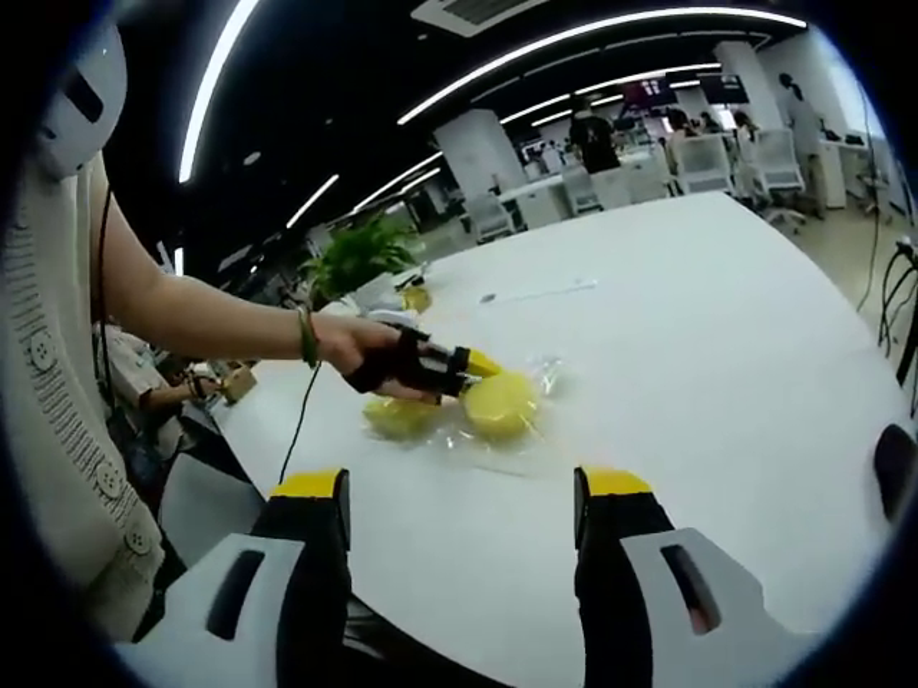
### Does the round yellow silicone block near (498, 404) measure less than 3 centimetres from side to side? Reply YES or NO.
NO.

